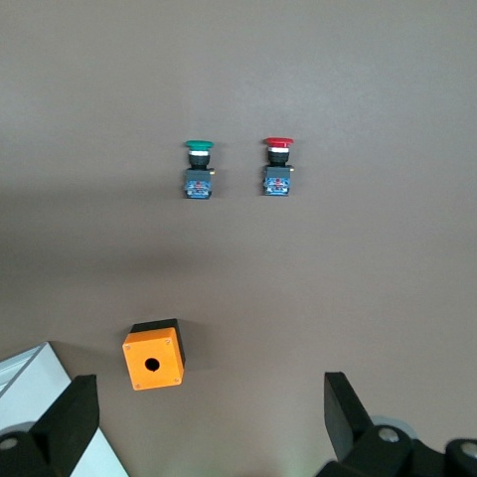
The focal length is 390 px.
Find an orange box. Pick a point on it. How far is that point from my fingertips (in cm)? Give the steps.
Where the fingertips would meet: pixel (211, 380), depth ≈ 16.4 cm
Orange box: pixel (153, 352), depth ≈ 55.7 cm
Forward = object depth − fingertip depth = 55.7 − 16.4 = 39.3 cm
Right of the fingertips ≈ -11.0 cm
Down from the fingertips ≈ 10.3 cm
Straight-line distance = √(forward² + right² + down²) = √(39.3² + (-11.0)² + 10.3²) = 42.1 cm
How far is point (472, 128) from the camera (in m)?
0.54
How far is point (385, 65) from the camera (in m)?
0.52
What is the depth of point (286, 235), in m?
0.58
